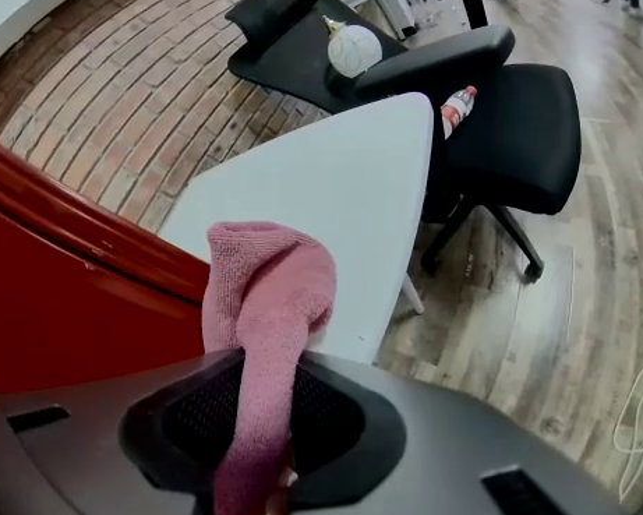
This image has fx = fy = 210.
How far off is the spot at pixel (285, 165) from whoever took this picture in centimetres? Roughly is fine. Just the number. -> 22
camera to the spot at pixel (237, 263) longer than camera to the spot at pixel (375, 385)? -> Yes
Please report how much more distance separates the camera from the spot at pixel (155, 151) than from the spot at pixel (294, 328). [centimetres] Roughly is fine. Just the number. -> 31
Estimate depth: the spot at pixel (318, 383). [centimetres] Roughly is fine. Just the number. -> 8
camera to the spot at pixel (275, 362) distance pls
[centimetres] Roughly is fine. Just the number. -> 9
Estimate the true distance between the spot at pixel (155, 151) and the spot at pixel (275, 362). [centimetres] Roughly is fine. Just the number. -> 61
